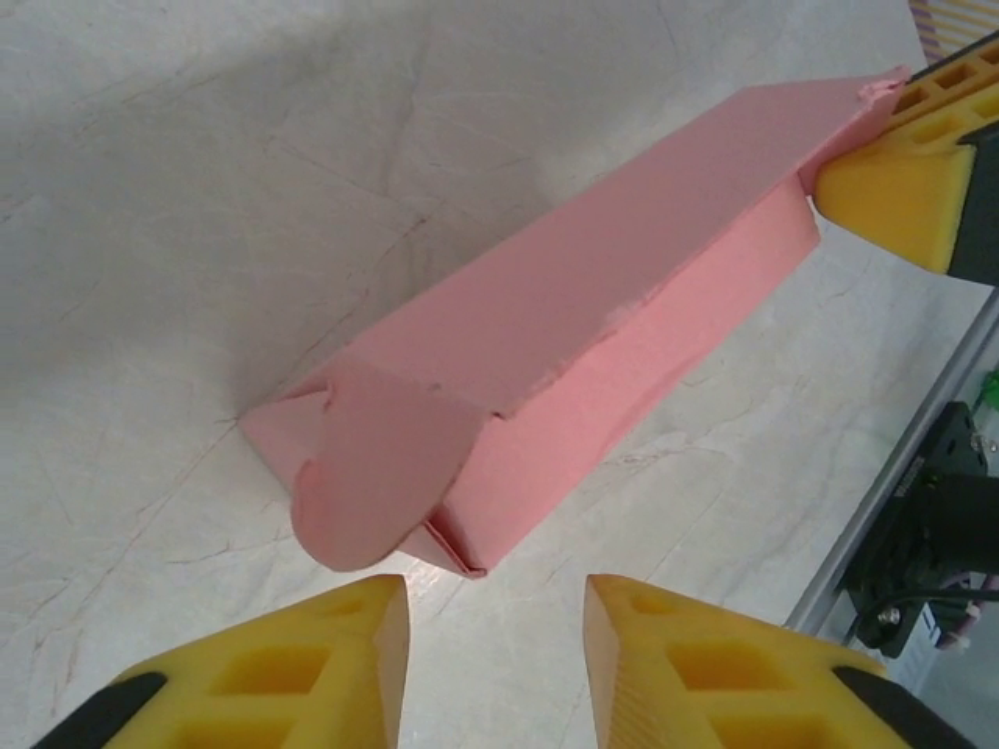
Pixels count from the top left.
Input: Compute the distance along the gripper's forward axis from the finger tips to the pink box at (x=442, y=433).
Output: About 1.1 centimetres, forward only.
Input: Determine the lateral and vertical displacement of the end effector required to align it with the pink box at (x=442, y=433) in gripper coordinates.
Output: It's 0.8 centimetres left and 2.4 centimetres up.
